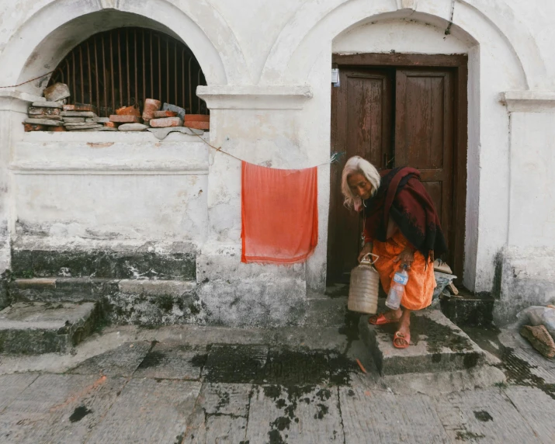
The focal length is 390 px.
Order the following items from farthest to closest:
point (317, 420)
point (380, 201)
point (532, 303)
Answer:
point (532, 303), point (380, 201), point (317, 420)

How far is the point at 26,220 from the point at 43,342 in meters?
1.49

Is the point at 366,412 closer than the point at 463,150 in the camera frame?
Yes

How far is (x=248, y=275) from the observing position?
408 centimetres

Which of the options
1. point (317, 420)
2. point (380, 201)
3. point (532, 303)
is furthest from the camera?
point (532, 303)

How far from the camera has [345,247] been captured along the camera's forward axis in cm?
454

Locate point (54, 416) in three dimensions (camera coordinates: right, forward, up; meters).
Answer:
(-1.59, 2.80, -1.39)

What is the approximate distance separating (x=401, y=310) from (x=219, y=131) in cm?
255

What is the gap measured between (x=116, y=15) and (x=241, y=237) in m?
2.78

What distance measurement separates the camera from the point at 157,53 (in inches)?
179

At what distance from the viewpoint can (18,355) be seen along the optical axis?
3582 mm

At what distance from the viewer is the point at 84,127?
441cm

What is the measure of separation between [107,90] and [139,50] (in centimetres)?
60

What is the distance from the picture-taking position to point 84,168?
4219 millimetres

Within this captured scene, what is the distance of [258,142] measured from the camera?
4.03 metres

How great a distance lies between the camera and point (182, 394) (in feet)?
10.00

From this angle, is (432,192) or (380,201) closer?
(380,201)

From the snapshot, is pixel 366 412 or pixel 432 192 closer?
pixel 366 412

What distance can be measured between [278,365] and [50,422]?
5.75 ft

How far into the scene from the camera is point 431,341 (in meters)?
3.41

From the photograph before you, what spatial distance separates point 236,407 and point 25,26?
4.37 metres

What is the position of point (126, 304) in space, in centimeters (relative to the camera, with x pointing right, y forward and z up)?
(-162, 418, -88)

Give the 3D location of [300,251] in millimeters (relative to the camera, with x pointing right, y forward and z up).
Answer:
(233, 4055, -310)
